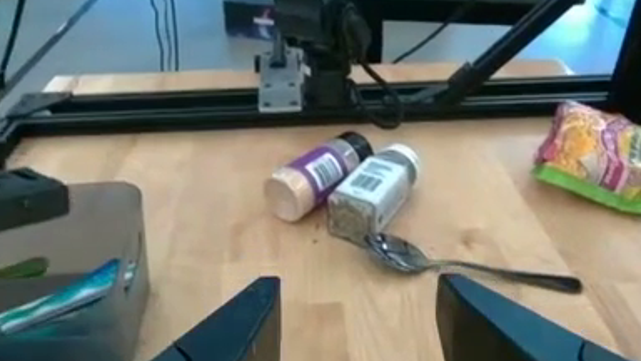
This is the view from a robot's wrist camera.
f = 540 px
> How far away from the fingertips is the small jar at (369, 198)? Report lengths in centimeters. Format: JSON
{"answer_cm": 34.0}
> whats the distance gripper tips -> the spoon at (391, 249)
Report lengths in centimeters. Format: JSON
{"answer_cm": 33.3}
